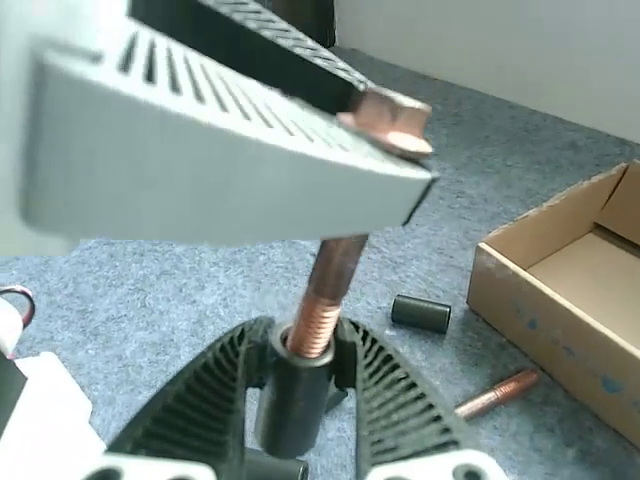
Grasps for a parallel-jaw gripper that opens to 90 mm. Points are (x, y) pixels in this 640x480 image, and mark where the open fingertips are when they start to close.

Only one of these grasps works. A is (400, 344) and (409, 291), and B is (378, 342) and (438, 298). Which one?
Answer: A

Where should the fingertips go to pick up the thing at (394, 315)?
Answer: [[412, 347], [421, 293]]

